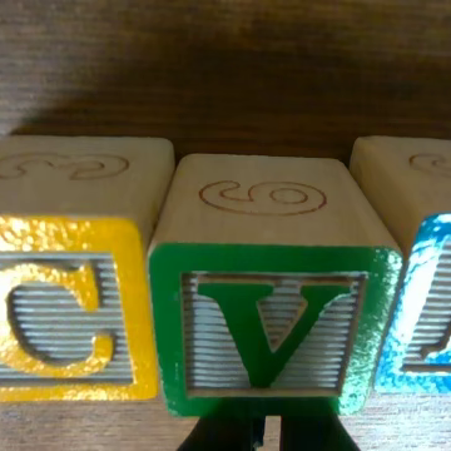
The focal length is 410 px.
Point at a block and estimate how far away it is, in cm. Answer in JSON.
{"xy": [11, 243], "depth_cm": 4.5}
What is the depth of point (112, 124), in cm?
6.9
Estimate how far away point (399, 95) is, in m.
0.069
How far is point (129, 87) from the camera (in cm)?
6.6
